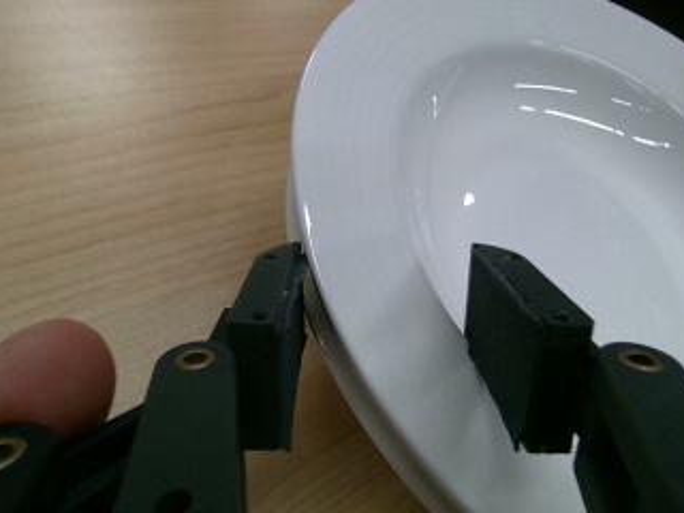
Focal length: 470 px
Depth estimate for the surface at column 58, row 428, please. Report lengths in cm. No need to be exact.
6 centimeters
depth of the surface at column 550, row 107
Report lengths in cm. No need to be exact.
19 centimeters
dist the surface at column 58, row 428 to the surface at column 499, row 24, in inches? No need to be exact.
7 inches
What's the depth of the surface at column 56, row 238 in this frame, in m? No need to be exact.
0.14 meters
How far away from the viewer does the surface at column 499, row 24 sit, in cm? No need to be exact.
17 centimeters
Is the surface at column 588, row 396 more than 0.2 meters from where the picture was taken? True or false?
False
